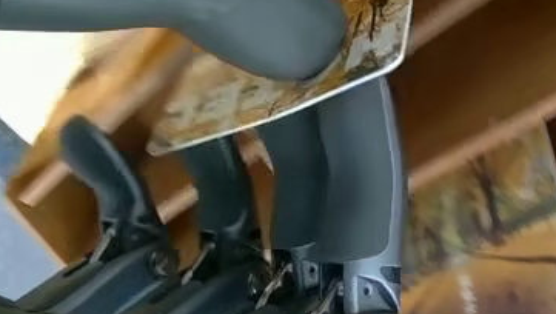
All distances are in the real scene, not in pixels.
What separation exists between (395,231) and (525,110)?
37mm

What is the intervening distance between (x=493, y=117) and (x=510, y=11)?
0.096ft

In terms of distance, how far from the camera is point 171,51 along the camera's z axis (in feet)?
0.568

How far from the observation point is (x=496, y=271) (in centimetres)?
14.9

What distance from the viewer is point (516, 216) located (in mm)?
151

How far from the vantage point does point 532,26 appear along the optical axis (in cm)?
14.7

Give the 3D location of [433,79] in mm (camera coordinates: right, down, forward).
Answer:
(38, -19, 164)

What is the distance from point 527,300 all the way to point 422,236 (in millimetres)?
36

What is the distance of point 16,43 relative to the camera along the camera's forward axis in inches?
10.99

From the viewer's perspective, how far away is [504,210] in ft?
0.505

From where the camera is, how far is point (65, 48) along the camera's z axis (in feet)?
0.900

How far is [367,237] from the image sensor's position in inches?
5.13

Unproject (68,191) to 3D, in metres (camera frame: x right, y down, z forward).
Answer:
(-0.070, 0.012, 0.241)
